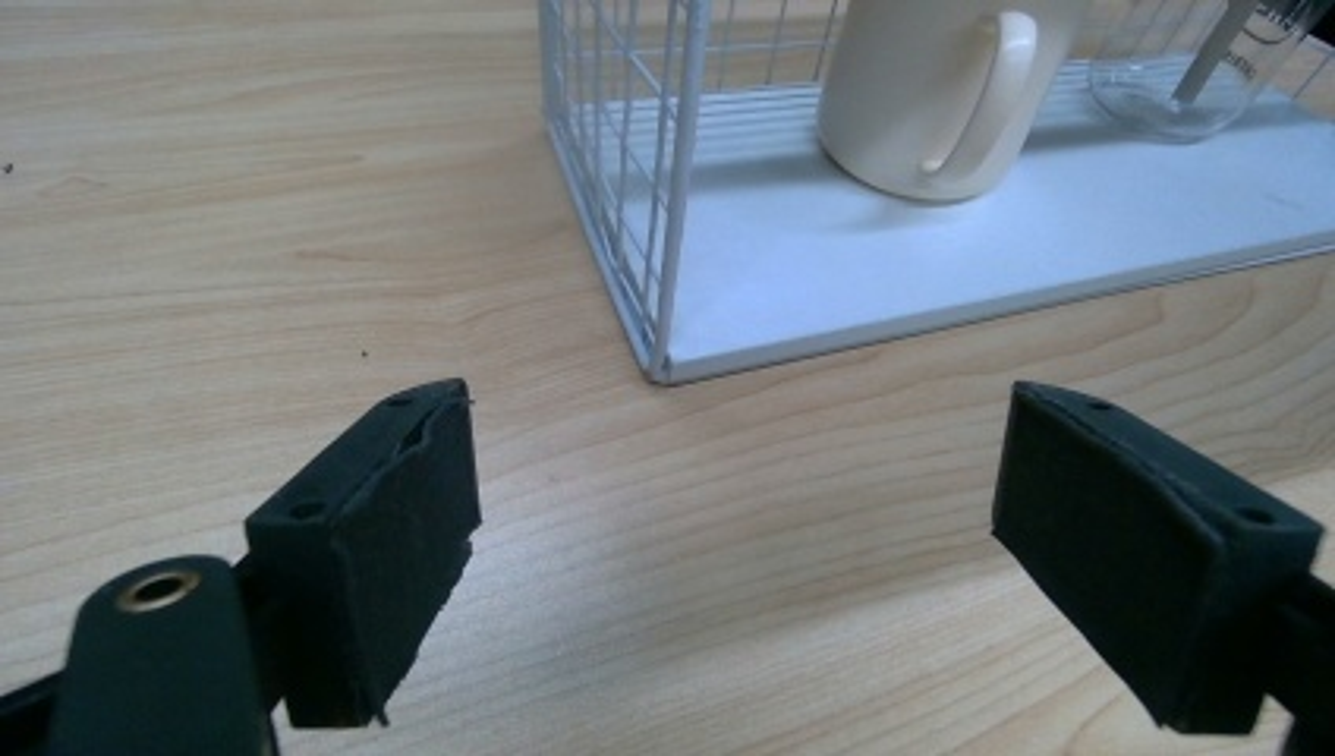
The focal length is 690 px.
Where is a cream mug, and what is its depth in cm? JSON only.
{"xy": [927, 96], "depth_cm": 23.9}
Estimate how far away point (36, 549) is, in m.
0.174
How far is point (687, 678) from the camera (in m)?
0.170
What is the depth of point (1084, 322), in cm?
26.5
